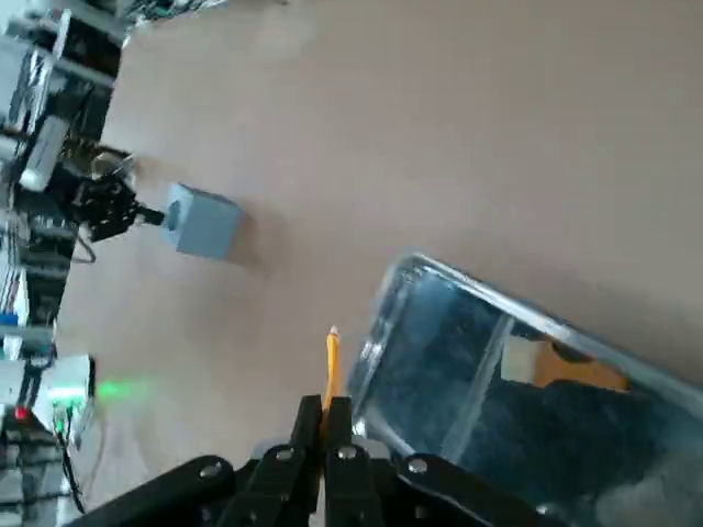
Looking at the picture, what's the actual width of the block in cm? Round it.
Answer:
11 centimetres
